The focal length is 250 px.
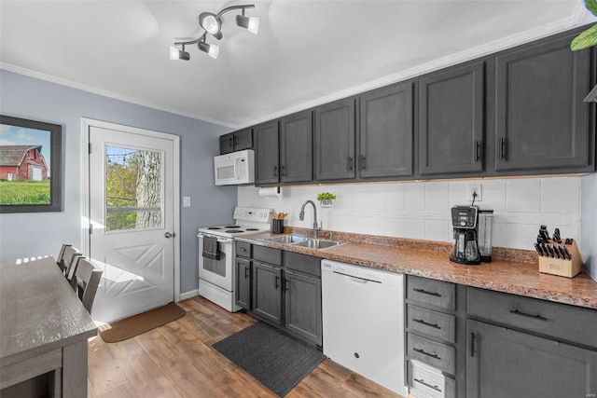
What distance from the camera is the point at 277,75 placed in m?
2.28

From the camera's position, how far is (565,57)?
1371mm

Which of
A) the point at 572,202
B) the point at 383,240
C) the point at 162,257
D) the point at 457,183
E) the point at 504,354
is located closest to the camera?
the point at 504,354

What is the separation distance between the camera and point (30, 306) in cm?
113

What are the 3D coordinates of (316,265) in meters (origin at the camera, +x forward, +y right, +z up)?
(2.13, 0.15, -0.56)

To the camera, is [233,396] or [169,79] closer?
[233,396]

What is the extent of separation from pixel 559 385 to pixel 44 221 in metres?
3.74

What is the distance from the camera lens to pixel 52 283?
1417mm

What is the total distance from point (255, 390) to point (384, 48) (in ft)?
8.61

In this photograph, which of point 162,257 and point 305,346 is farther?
point 162,257

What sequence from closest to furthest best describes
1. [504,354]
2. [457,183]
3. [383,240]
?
1. [504,354]
2. [457,183]
3. [383,240]

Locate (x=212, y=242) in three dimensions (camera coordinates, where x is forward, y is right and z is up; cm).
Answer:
(307, -105, -53)

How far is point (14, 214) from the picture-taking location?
2.14m

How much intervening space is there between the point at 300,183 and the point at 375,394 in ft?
5.98

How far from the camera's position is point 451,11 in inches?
58.9

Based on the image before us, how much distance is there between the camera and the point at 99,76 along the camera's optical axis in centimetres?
231

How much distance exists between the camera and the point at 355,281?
73.4 inches

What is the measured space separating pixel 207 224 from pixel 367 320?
8.24 ft

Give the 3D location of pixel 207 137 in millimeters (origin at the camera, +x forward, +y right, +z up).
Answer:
(3533, -1270, 860)

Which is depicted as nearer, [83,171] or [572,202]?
[572,202]

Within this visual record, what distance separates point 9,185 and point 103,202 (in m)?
0.67

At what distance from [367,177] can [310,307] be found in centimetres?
122

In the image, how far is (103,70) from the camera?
2.19 meters
